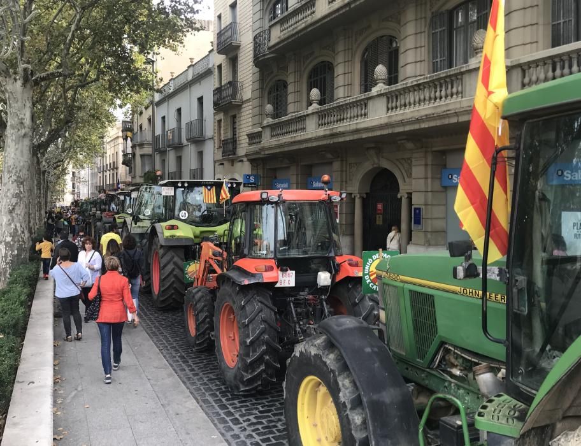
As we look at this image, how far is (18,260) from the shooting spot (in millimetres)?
12914

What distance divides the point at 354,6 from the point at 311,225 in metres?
11.0

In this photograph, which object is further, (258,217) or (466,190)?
(258,217)

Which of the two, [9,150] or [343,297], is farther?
[9,150]

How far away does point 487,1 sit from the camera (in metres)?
12.3

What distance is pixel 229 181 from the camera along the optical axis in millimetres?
11586

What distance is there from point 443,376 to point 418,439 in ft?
2.14

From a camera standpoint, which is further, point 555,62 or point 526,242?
point 555,62

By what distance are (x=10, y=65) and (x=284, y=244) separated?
1518 centimetres

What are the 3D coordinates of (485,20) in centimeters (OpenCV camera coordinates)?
(470, -490, 1242)

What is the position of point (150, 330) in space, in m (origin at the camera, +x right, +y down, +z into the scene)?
(-2.45, 1.88, 9.02)

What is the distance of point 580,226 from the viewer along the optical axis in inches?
93.4

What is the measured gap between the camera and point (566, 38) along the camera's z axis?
10578 mm

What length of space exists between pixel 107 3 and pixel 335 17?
265 inches

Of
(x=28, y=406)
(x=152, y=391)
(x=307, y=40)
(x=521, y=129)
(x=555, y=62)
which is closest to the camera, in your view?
(x=521, y=129)

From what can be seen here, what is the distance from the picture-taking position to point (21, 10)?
486 inches

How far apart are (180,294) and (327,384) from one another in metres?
6.94

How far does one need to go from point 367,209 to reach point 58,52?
11.2 m

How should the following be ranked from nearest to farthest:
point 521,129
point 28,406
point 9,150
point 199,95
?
point 521,129, point 28,406, point 9,150, point 199,95

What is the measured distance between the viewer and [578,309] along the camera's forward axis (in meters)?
2.41

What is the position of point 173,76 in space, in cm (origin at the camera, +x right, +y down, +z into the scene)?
(-939, -1180, 4128)

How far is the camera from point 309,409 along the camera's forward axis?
13.1ft

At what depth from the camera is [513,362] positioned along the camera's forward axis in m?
2.69
